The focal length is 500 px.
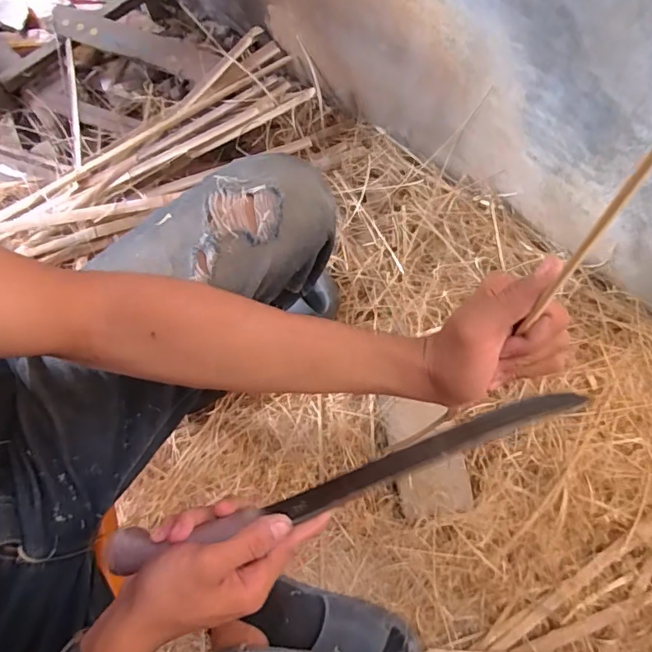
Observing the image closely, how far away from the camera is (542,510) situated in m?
0.70

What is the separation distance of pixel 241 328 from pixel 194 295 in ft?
0.15

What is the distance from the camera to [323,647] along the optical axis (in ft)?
2.16

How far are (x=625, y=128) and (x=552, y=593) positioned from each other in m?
0.62

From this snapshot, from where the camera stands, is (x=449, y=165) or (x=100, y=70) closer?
(x=449, y=165)

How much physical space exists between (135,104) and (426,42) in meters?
0.60

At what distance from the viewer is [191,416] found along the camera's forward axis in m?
0.85

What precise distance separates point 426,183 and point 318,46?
1.088 feet

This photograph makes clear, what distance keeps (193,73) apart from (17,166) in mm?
388

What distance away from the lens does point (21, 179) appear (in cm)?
94.2

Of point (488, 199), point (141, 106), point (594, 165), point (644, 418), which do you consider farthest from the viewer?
point (141, 106)

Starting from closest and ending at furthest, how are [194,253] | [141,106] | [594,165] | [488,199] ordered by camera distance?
[194,253] → [594,165] → [488,199] → [141,106]

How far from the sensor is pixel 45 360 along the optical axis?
0.45 m

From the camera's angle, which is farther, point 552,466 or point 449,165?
point 449,165

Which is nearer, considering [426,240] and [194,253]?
[194,253]

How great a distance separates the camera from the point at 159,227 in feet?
1.42

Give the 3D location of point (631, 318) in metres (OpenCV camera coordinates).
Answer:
(0.492, -0.013, 0.803)

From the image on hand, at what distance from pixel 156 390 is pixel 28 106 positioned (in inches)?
32.02

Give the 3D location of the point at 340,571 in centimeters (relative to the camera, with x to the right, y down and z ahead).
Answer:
(2.2, 37.9, 76.9)

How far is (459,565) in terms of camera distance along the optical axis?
71.5 centimetres

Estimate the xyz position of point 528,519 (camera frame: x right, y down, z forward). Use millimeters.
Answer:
(285, 272, 701)

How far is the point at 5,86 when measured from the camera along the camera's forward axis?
1.01 metres

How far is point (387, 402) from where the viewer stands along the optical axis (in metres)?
0.78
